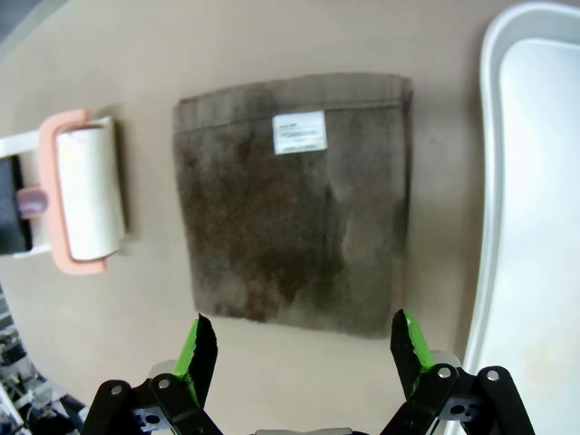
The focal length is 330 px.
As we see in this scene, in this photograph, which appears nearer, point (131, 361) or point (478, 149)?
point (478, 149)

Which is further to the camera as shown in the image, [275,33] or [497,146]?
[275,33]

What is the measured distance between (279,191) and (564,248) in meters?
0.191

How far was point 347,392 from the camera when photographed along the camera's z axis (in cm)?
24.0

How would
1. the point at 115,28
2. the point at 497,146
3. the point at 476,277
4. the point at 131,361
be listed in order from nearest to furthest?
the point at 497,146
the point at 476,277
the point at 115,28
the point at 131,361

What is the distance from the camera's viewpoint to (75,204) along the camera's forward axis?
22.3cm

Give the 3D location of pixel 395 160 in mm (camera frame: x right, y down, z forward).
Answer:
(60, -36, 179)

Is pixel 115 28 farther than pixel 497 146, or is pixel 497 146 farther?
pixel 115 28

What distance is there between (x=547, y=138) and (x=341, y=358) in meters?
0.209

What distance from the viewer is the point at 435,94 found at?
0.560 feet

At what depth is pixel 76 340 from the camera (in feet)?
1.247

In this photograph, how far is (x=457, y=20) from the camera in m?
0.153

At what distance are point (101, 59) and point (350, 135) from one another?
9.75 inches

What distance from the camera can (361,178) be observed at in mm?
188

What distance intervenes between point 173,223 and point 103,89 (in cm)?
14.8

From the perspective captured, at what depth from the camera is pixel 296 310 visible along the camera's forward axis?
223 millimetres

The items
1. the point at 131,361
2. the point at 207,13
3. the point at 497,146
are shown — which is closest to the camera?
the point at 497,146

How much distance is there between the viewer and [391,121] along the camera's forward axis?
17.2 centimetres

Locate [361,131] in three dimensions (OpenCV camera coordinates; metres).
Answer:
(0.041, -0.052, 0.180)

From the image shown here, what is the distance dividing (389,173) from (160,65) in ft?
0.632

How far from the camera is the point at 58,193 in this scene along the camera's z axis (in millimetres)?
223

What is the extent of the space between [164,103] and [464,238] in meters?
0.236

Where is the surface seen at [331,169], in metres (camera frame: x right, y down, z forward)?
(0.025, -0.032, 0.193)
